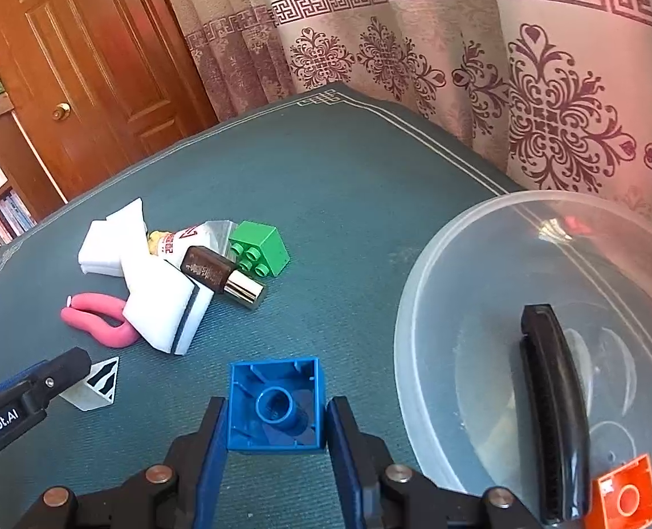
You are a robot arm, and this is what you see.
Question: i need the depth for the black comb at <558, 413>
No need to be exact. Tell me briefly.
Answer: Roughly 11 centimetres from the viewpoint.

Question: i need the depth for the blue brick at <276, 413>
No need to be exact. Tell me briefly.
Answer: Roughly 11 centimetres from the viewpoint.

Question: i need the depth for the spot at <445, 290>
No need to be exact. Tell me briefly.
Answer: Roughly 18 centimetres from the viewpoint.

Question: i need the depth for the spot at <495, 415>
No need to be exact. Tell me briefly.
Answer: Roughly 14 centimetres from the viewpoint.

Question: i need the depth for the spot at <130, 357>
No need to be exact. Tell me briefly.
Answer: Roughly 21 centimetres from the viewpoint.

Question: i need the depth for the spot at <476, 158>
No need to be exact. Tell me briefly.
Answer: Roughly 32 centimetres from the viewpoint.

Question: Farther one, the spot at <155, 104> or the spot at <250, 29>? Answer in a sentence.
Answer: The spot at <155, 104> is more distant.

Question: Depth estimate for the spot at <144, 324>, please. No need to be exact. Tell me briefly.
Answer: Roughly 20 centimetres from the viewpoint.

